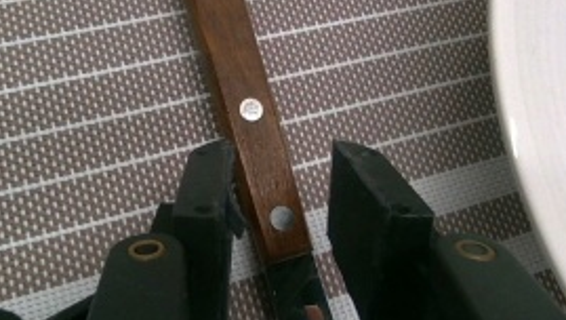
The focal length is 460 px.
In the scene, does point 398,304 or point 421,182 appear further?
point 421,182

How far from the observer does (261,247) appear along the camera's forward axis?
0.361 ft

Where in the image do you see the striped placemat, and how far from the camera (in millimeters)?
(51, 131), 109 millimeters

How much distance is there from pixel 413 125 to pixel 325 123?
26 mm

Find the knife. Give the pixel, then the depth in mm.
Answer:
[259,146], 111 mm

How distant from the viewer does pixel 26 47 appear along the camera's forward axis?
0.113 m

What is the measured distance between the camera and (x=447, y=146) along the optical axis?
0.134 meters

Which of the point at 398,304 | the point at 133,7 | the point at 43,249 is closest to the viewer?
the point at 398,304

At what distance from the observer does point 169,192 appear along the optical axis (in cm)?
11.2

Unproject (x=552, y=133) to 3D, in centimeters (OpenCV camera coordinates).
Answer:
(5.7, -0.6, 10.4)

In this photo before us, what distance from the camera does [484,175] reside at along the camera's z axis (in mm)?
135

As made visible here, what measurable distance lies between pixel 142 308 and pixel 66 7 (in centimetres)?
9.6

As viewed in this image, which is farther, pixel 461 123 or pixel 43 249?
pixel 461 123

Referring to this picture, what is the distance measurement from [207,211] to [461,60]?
0.336ft

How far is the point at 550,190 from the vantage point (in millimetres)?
97

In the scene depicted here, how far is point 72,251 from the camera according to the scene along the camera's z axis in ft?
0.338

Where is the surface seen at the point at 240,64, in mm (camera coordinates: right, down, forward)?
(-11, -24, 116)

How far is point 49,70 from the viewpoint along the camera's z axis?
0.371ft

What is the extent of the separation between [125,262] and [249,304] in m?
0.052
